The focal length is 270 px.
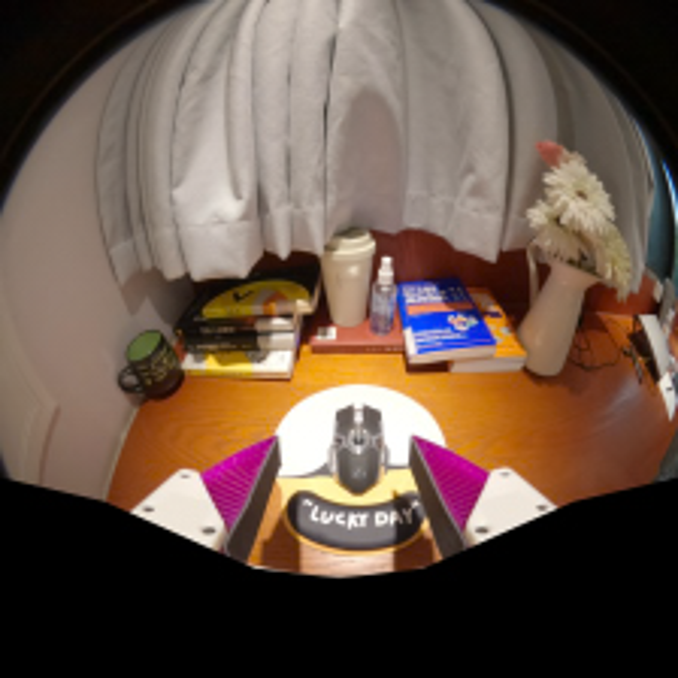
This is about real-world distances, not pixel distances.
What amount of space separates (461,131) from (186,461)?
631 mm

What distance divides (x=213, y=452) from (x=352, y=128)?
47.1 cm

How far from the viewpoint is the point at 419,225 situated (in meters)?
0.441

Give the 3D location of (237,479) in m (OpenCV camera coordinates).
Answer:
(-0.046, 0.064, 0.101)

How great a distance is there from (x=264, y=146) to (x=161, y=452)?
44.9cm

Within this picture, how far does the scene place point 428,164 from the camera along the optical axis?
14.29 inches

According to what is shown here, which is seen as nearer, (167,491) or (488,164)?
(167,491)

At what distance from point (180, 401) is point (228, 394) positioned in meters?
0.098

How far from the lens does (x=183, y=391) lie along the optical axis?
0.408m

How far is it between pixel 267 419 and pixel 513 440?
0.366 m

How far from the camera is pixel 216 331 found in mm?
435

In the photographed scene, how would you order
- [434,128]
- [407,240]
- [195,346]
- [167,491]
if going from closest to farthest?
[167,491]
[434,128]
[195,346]
[407,240]

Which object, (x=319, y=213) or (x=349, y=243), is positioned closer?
(x=319, y=213)

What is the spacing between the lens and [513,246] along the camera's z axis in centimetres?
37.4

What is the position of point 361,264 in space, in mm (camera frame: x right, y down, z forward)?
(34, -112, 395)

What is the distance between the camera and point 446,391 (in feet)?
1.266

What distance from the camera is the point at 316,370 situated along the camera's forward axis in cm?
43.6

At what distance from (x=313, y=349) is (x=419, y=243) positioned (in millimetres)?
296

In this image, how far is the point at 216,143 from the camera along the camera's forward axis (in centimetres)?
22.3

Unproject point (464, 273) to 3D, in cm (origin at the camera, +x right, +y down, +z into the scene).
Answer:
(27.4, -14.1, 52.4)

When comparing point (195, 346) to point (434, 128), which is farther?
point (195, 346)

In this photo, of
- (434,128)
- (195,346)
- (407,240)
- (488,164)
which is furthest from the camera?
(407,240)

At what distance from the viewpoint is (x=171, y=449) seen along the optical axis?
320 mm
